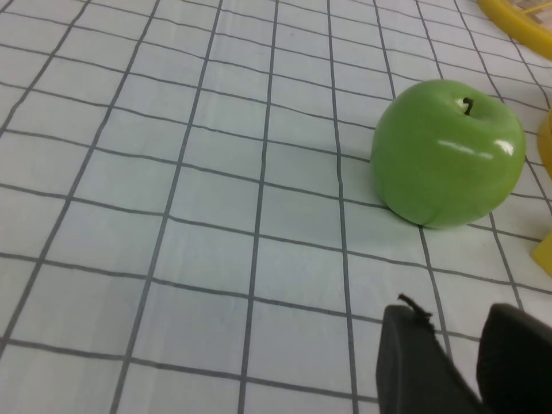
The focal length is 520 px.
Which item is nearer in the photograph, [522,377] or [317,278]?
[522,377]

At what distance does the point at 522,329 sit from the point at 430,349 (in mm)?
22

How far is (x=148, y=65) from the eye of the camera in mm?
353

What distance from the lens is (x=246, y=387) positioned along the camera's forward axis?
0.216m

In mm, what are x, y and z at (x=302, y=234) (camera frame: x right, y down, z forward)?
(14, 15, 281)

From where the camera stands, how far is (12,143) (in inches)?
10.83

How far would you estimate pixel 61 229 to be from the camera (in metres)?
0.245

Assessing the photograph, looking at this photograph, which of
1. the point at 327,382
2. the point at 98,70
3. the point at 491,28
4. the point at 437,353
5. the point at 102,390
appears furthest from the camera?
the point at 491,28

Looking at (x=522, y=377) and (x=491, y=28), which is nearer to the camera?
(x=522, y=377)

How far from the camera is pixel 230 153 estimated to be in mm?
312

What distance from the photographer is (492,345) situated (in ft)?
0.357

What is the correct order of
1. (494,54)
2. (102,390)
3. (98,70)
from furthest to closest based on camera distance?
(494,54)
(98,70)
(102,390)

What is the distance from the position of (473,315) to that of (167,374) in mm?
158

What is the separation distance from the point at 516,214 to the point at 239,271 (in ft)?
0.628

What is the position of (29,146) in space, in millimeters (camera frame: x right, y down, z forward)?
(-134, -33, 277)

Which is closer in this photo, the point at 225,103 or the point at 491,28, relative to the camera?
the point at 225,103

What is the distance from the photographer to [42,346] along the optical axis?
0.206 m

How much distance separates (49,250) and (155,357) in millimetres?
73

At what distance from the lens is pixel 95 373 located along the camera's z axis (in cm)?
20.3

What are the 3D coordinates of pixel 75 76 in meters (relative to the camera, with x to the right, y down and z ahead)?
(-0.128, -0.083, 0.327)

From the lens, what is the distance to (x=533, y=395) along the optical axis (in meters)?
0.096

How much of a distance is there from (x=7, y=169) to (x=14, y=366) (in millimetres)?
110

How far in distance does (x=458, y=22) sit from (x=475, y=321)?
0.368 m
